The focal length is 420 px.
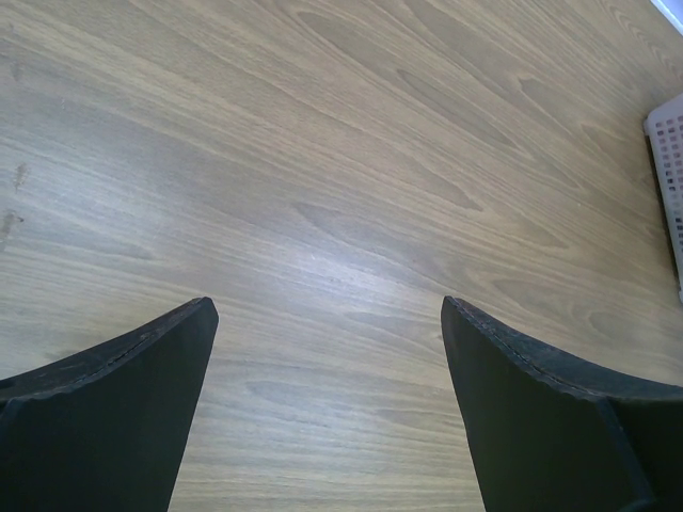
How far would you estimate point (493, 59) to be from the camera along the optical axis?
0.416 meters

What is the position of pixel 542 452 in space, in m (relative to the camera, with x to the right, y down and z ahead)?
(0.038, 0.036, 0.078)

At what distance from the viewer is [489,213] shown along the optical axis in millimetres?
407

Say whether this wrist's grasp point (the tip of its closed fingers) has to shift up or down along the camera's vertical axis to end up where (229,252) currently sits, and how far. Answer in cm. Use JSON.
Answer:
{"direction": "up", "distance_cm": 2.3}

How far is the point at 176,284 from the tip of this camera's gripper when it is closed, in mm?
164

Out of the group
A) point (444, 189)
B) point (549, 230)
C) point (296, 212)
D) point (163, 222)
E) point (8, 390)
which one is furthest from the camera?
point (549, 230)

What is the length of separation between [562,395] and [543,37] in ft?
1.644

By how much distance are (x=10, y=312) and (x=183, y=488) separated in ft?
0.499

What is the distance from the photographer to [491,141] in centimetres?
41.1

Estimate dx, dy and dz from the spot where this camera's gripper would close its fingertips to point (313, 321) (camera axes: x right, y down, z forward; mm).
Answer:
(-18, 29, 170)

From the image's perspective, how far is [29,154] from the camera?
24.0cm

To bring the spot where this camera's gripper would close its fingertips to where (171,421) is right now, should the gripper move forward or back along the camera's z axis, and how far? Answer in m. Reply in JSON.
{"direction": "back", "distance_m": 0.035}

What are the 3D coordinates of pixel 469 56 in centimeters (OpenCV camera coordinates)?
(12.1, -19.9, 40.1)

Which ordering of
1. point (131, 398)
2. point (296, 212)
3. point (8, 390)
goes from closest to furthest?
point (8, 390)
point (131, 398)
point (296, 212)

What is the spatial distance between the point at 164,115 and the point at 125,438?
0.239 m

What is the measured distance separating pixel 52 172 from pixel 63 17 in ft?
0.310

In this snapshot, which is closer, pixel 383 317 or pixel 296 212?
pixel 296 212

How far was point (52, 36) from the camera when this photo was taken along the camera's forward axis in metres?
0.247

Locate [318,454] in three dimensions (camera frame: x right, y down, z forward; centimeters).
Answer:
(-2.0, 14.8, 32.0)

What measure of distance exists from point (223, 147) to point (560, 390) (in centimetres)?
27.2

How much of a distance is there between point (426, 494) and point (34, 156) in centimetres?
38.8

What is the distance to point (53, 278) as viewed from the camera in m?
0.244

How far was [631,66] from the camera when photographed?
1.743 feet

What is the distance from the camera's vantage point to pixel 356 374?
0.336 metres

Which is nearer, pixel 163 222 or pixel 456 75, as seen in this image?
pixel 163 222

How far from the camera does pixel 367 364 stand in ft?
1.118

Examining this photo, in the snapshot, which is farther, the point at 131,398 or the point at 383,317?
the point at 383,317
